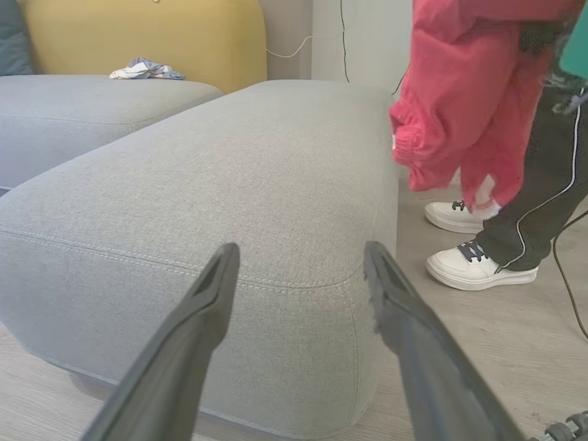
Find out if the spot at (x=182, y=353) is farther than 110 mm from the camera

nope

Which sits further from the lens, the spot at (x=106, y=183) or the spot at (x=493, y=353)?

spot at (x=493, y=353)

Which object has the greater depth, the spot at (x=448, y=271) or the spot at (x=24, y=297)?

spot at (x=448, y=271)

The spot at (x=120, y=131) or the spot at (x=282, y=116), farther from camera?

spot at (x=120, y=131)

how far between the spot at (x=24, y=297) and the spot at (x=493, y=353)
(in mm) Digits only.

780

